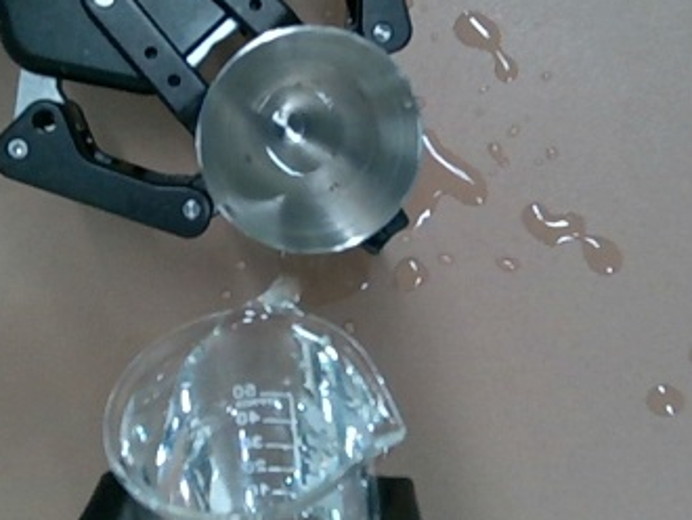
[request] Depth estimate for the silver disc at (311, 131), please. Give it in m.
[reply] 0.13 metres from the camera.
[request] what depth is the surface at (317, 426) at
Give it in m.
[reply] Its depth is about 0.15 metres.
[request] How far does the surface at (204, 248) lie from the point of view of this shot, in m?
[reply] Roughly 0.31 metres from the viewpoint.
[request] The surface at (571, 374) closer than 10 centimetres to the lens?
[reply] No.
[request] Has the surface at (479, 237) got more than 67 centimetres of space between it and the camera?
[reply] No.
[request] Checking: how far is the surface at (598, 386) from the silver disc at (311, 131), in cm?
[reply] Close to 20 centimetres.
